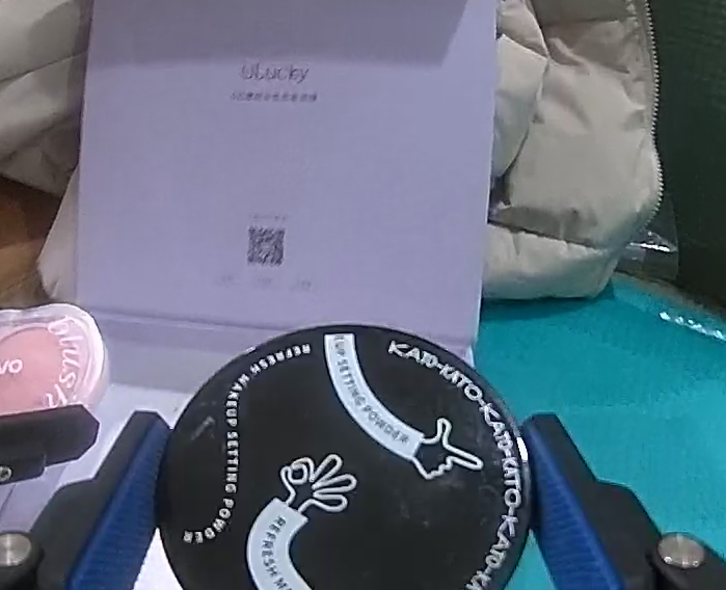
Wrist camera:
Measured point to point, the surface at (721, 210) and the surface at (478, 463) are 41.0 centimeters apart.
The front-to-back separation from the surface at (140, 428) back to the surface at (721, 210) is 31.0 centimeters.
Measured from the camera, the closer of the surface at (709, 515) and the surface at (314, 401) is the surface at (314, 401).
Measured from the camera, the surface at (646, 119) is 39.8 centimeters away.
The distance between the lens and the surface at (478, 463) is 10.3 centimeters.
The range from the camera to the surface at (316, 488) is 10.3 centimeters.
